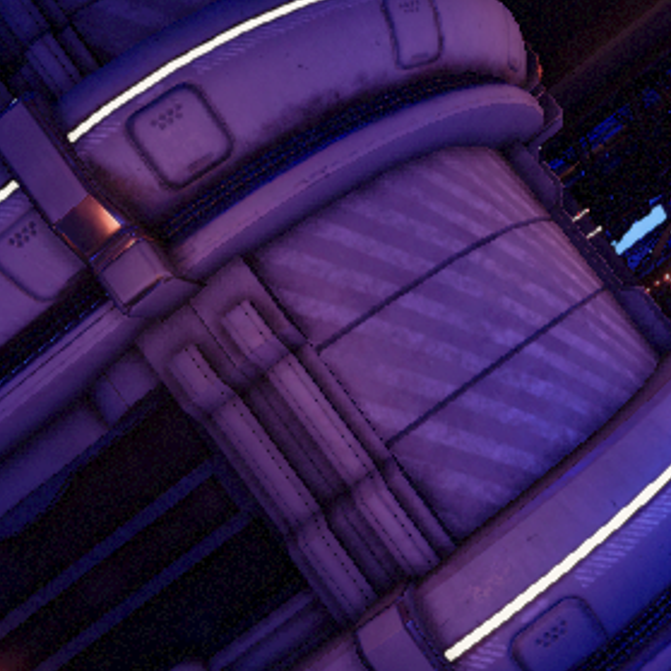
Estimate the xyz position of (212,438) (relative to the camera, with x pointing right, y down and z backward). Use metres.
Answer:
(-1.04, 0.94, -6.94)

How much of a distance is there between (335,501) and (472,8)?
4778 mm

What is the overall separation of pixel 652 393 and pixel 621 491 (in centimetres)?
123

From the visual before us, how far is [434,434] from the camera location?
6421 mm

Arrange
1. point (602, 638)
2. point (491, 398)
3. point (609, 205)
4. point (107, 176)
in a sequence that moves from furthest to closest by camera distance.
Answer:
point (609, 205) > point (491, 398) > point (107, 176) > point (602, 638)

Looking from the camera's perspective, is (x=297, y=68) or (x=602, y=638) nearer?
(x=602, y=638)

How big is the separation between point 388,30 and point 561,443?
3.81m

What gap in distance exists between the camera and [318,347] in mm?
6600

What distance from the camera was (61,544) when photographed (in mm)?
7363

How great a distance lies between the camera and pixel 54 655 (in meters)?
7.25

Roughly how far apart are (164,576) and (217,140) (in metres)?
3.82

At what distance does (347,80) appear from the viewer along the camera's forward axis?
21.3 ft

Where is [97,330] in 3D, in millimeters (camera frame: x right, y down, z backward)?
(-1818, -10, -6319)

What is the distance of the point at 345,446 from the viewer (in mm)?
6305

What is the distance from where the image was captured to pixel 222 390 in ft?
21.4

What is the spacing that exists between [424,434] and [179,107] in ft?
10.4

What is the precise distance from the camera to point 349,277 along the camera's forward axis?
6.74 meters

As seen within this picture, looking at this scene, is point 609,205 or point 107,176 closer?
point 107,176

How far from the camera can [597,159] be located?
17.4 m

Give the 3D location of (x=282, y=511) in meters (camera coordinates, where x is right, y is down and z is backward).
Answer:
(-0.40, 1.48, -6.43)

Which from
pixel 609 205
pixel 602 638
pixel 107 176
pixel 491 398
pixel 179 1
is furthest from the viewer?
pixel 609 205

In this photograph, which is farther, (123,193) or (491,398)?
(491,398)

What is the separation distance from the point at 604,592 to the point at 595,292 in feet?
12.0
